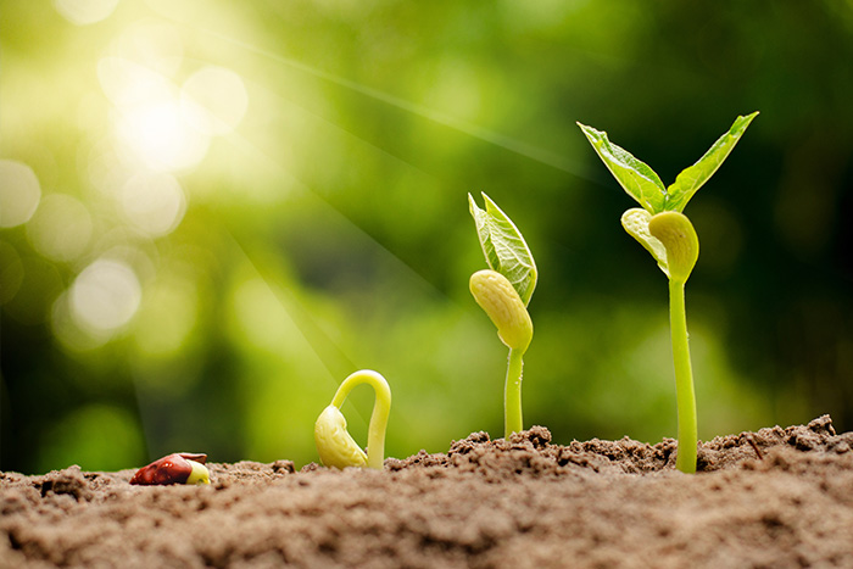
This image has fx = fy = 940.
Operator: Determine the length of the plant stem at x=681, y=379. (Unit: cm) Digits only.
Robot: 4.1
Operator: Say the depth of the plant stem at x=681, y=379. (Unit: cm) Digits only.
Robot: 20.0
